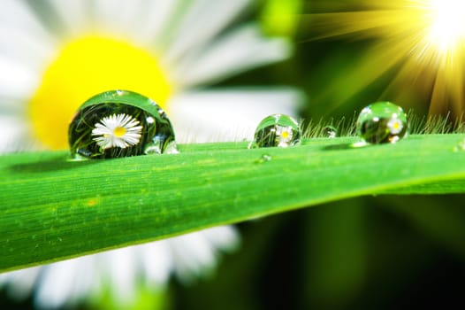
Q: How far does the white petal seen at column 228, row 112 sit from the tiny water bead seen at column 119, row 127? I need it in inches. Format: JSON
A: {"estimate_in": 1.3}
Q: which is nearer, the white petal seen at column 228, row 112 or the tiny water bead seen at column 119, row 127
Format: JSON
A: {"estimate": "tiny water bead"}
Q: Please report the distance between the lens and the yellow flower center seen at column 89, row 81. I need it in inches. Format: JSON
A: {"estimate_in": 2.3}
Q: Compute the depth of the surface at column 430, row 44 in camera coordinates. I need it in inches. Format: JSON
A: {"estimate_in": 2.2}
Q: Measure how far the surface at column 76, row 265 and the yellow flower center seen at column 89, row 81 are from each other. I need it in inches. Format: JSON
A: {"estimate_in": 0.5}
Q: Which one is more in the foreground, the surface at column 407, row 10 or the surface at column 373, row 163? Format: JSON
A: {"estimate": "surface at column 373, row 163"}
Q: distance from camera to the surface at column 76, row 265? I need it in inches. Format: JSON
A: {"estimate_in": 2.4}
